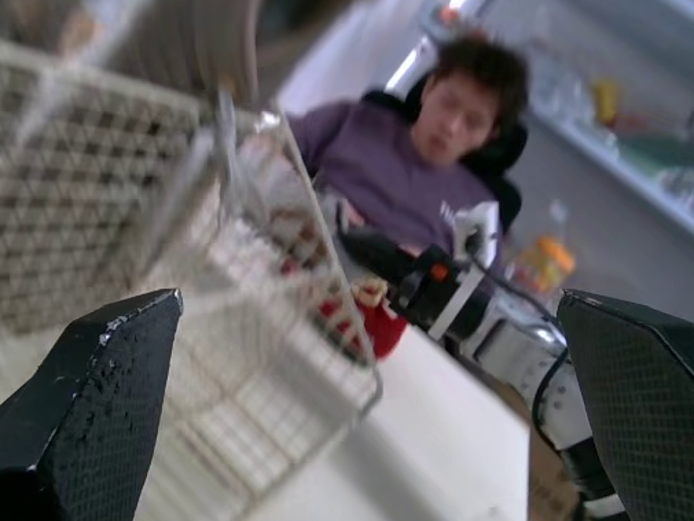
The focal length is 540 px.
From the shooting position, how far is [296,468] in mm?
345

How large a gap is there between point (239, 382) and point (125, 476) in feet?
0.981

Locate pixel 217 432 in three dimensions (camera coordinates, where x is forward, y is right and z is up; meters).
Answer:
(0.322, -0.078, -0.103)

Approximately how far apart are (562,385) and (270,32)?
12.18 inches

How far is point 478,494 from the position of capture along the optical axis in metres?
0.474

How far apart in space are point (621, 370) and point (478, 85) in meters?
0.952

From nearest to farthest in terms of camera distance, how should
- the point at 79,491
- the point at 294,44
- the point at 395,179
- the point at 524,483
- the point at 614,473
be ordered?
the point at 79,491 < the point at 614,473 < the point at 294,44 < the point at 524,483 < the point at 395,179

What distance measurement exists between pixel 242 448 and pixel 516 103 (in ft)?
2.737

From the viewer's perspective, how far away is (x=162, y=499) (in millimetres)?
260

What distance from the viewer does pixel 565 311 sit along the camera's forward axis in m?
0.106

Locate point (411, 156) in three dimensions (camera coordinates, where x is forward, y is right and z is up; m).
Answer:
(1.010, 0.118, 0.193)

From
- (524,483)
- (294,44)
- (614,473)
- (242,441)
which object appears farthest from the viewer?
(524,483)

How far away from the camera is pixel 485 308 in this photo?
1.370 ft

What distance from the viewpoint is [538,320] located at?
1.354 feet

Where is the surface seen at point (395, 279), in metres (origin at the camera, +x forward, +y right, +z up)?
(0.445, 0.039, -0.015)

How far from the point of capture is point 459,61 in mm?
964

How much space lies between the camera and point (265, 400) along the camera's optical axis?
0.377 metres

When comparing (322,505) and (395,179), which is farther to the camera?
(395,179)

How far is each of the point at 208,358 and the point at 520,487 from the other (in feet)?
1.207

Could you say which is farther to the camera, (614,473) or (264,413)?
(264,413)

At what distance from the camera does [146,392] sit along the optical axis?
0.267 ft

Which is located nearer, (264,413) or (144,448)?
(144,448)

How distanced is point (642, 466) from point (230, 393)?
1.007ft
